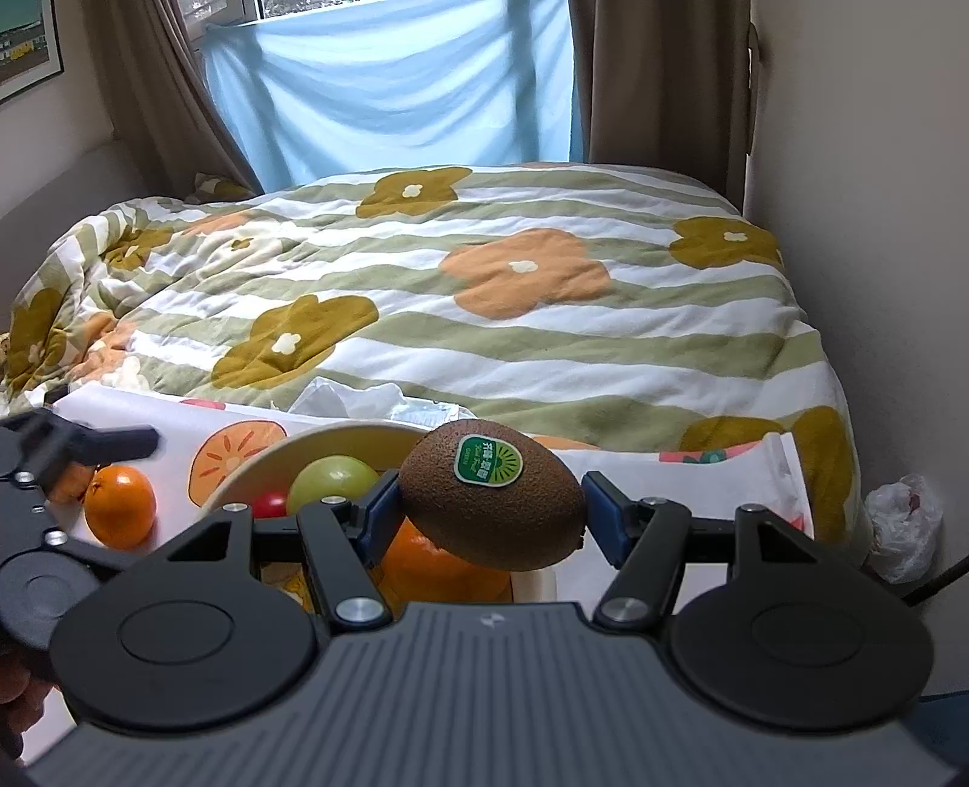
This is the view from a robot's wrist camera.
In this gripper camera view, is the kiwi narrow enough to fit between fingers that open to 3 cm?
nope
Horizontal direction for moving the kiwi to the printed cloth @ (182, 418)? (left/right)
left
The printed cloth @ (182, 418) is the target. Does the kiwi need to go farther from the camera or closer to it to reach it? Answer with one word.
farther
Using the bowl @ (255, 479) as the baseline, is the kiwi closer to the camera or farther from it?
closer
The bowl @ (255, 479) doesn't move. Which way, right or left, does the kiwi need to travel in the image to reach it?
left
